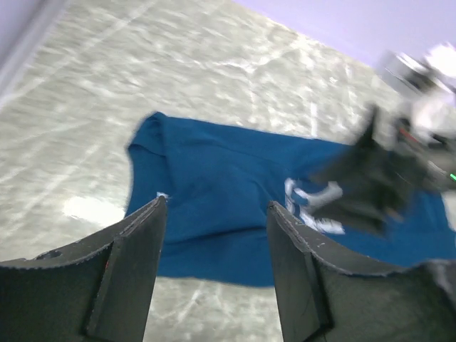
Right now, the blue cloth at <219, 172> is 278 mm from the gripper tips.
